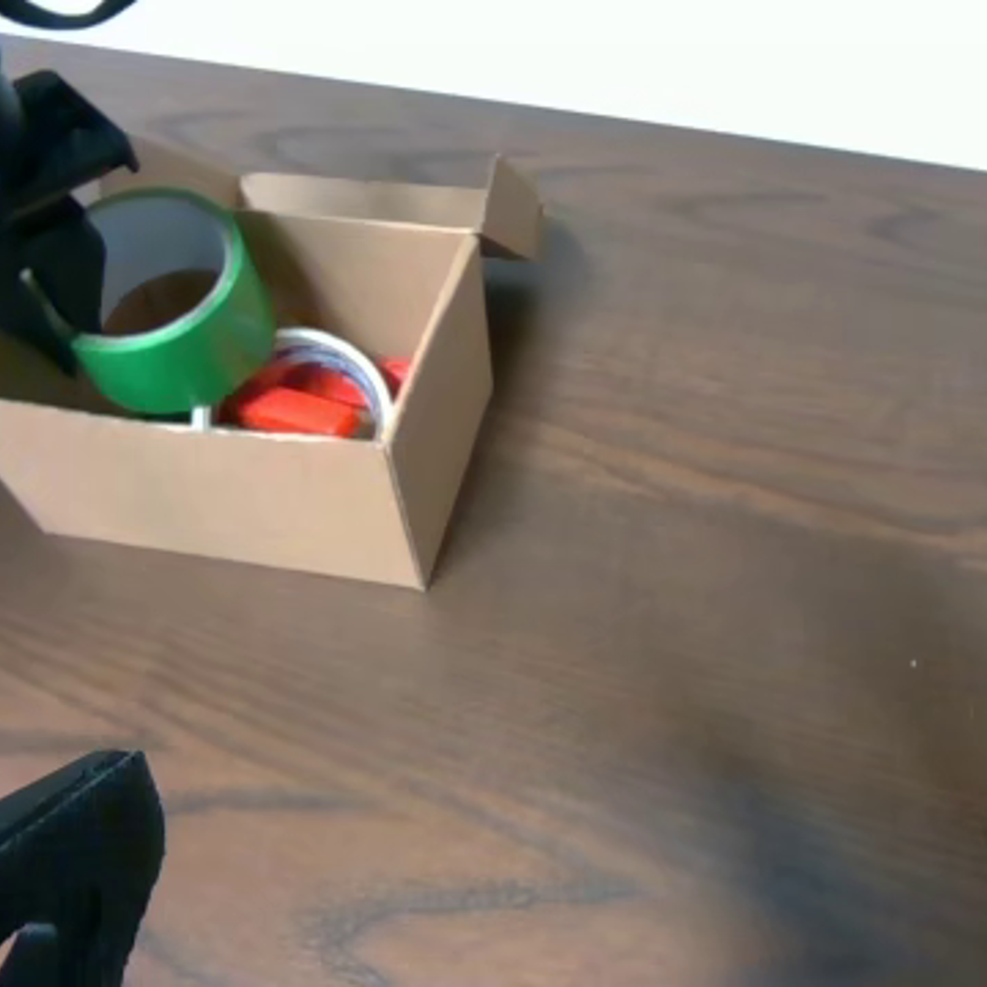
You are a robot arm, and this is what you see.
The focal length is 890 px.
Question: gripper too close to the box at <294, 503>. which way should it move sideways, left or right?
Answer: Right

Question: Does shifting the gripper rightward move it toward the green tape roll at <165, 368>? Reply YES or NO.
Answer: NO

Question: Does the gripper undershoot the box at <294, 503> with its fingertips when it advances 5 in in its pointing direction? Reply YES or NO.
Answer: YES

